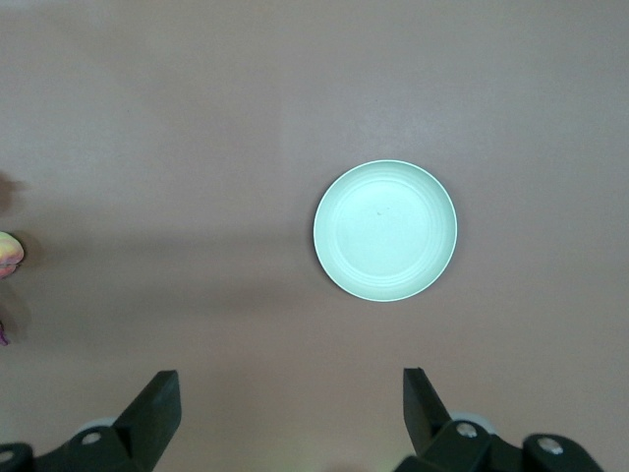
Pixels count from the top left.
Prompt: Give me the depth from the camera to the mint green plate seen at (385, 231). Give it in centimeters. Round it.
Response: 61

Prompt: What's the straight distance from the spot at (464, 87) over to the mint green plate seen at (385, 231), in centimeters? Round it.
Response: 25

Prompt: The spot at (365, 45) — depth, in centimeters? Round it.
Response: 57

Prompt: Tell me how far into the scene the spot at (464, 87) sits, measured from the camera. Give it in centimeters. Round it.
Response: 58

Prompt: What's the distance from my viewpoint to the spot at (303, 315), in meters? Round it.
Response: 0.64

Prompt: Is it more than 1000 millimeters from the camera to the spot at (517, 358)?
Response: Nope

